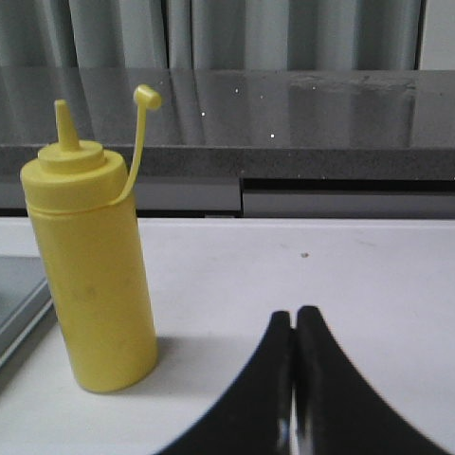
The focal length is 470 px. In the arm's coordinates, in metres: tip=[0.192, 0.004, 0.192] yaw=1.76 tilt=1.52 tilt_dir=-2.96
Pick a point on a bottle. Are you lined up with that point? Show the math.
Bottle: pixel (92, 275)
Going straight down, the gripper lands: below the image
Error right in the image ≈ -0.133 m
Error up in the image ≈ 0.164 m
Image right, in the arm's axes = (cos(yaw), sin(yaw)) = (cos(1.76), sin(1.76)) = (-0.188, 0.982)
Image up, in the arm's axes = (-sin(yaw), cos(yaw)) = (-0.982, -0.188)
Move = error right × image right + error up × image up = -0.133 × (-0.188, 0.982) + 0.164 × (-0.982, -0.188) = (-0.136, -0.161) m
Target = tip + move = (0.192, 0.004) + (-0.136, -0.161) = (0.056, -0.157) m
Distance to move = √((-0.136)² + (-0.161)²) = 0.211 m
Lined up (within 0.02 m)? 0.211 ≥ 0.02, so no
